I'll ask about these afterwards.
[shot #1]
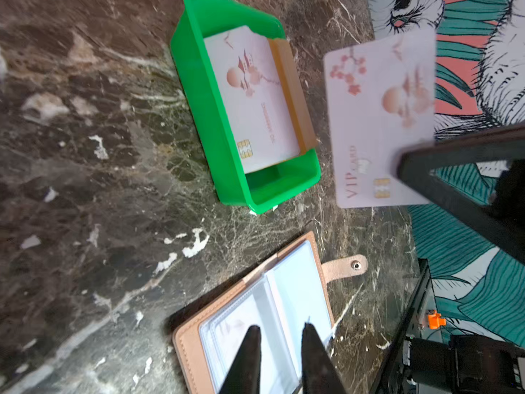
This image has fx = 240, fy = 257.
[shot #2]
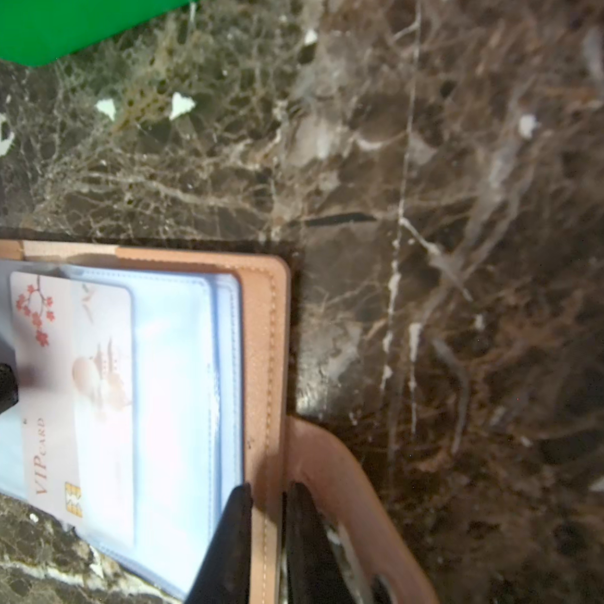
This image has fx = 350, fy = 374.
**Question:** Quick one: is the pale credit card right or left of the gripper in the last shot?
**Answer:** Left

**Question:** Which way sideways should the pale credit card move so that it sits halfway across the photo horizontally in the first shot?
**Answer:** Left

